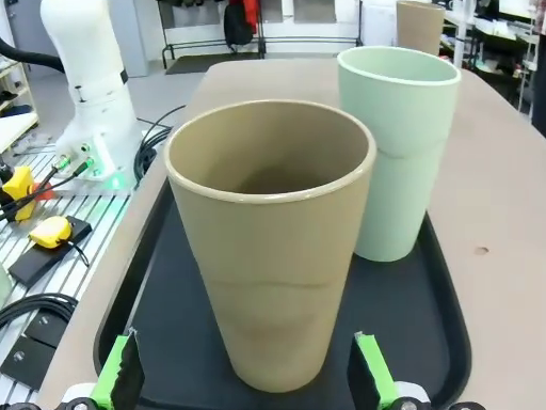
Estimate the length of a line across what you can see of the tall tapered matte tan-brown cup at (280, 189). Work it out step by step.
True size ~ 13.2 cm
Edges: (251, 102), (330, 338)
Apparent size = sqrt((330 - 251)**2 + (338 - 102)**2) = 249 px
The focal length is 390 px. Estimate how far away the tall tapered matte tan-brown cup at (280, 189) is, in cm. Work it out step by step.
Distance = focal length * true size / apparent size = 390 * 13.2 / 249 = 20.7 cm
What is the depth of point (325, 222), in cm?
12.9
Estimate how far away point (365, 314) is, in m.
0.268
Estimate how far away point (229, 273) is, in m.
0.155
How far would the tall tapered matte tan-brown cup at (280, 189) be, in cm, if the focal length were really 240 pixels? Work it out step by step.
Distance = focal length * true size / apparent size = 240 * 13.2 / 249 = 12.7 cm
